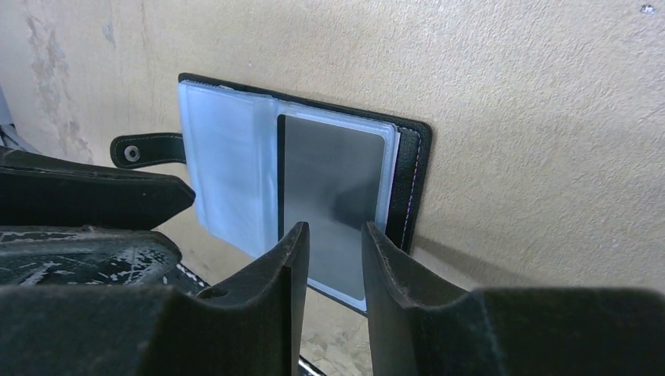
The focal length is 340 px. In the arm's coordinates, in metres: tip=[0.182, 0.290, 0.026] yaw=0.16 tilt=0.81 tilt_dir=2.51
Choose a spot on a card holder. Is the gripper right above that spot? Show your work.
Card holder: pixel (245, 115)
Spot straight below the gripper: (349, 219)
Gap right in the picture ~ -0.059 m
Gap up in the picture ~ 0.044 m
Picture right, in the arm's axes = (cos(yaw), sin(yaw)) = (cos(0.16), sin(0.16)) = (0.987, 0.159)
Picture up, in the arm's axes = (-sin(yaw), cos(yaw)) = (-0.159, 0.987)
Move = gap right * picture right + gap up * picture up = -0.059 * (0.987, 0.159) + 0.044 * (-0.159, 0.987) = (-0.065, 0.034) m
Target = tip + move = (0.182, 0.290) + (-0.065, 0.034) = (0.117, 0.324) m
Distance to move = sqrt((-0.065)**2 + 0.034**2) = 0.073 m
Lined up (within 0.02 m)? 0.073 >= 0.02, so no
